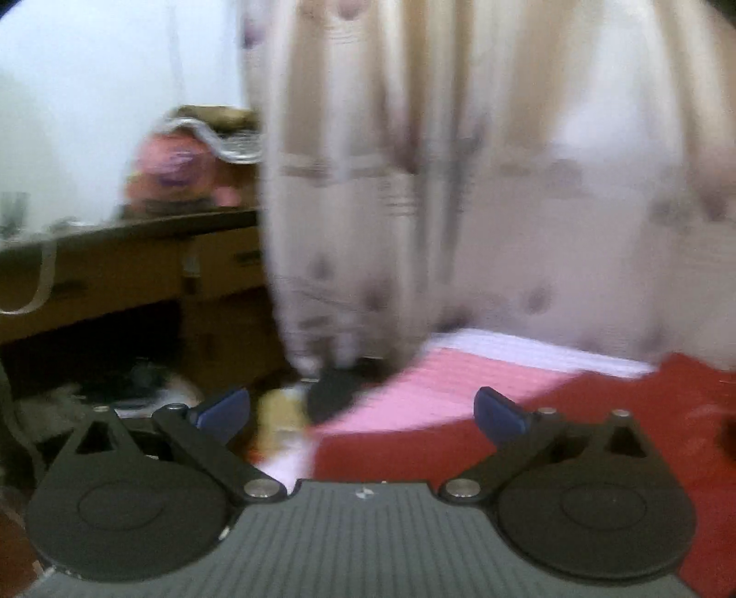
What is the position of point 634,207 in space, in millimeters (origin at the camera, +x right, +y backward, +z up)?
(463, -427, 167)

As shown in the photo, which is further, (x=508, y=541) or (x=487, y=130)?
(x=487, y=130)

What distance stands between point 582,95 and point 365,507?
644mm

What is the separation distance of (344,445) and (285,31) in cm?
87.8

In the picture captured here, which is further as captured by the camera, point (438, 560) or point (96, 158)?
point (96, 158)

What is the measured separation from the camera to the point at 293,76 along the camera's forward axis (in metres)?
0.645

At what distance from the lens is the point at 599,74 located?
37.2 cm

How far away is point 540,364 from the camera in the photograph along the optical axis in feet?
1.802

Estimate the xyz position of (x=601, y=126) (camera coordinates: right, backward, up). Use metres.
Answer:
(0.403, -0.412, 0.301)

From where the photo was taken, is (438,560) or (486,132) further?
(486,132)

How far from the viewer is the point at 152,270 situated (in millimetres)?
595

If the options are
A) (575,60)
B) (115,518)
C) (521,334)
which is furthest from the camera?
(521,334)

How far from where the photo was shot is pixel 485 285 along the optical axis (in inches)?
24.44

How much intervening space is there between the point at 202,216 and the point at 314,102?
1.150 ft

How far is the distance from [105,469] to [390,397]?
1.423 ft

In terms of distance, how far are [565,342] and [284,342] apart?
26.46 inches

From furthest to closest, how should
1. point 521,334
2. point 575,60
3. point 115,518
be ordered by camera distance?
point 521,334, point 575,60, point 115,518

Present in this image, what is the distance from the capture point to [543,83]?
43.0cm

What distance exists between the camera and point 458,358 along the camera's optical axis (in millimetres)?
571

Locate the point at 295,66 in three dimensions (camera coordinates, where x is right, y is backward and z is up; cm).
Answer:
(-14.8, -63.6, 54.4)

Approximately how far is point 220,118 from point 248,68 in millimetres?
397

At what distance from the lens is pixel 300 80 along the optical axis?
0.649 meters

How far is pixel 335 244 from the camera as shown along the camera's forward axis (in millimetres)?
756
